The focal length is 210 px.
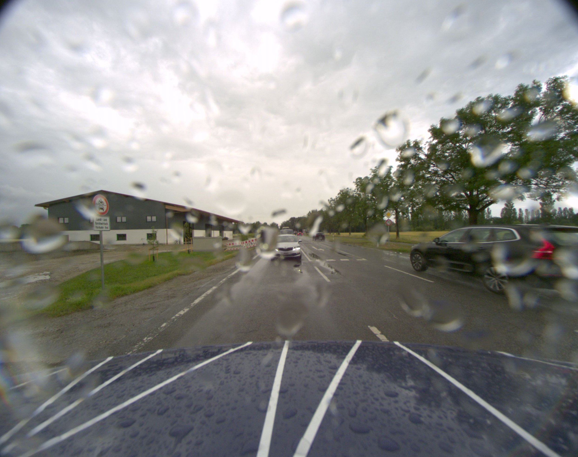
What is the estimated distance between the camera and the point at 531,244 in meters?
4.33

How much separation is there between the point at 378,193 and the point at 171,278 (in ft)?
121

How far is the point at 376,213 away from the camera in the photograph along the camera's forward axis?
37.8m

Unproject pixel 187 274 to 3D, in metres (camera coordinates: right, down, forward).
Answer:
(-4.46, 2.04, 9.31)

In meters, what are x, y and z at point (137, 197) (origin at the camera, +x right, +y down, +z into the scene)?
(-29.24, -5.89, 41.16)

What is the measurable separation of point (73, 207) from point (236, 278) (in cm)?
5182

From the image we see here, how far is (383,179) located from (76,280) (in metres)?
35.6

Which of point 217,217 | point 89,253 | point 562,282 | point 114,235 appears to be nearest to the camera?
point 562,282

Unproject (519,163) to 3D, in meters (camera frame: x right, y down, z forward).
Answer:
(13.90, -3.87, 12.97)

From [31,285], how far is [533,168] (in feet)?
88.7

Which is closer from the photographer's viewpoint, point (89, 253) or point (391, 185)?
point (89, 253)

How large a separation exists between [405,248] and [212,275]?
17741 millimetres

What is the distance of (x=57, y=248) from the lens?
26.7m

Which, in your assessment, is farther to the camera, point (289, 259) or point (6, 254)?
point (6, 254)

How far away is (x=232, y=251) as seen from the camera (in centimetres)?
2458

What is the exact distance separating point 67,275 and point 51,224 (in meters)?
44.0

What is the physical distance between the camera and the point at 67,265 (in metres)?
15.9

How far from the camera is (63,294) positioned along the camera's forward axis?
25.1 ft

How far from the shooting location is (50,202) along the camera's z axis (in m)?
39.8

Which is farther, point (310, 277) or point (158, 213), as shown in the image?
point (158, 213)

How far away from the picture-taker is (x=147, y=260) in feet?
56.6

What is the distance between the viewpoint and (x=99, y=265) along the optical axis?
15.4 metres

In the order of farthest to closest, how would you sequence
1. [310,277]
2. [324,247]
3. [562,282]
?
[324,247] → [310,277] → [562,282]
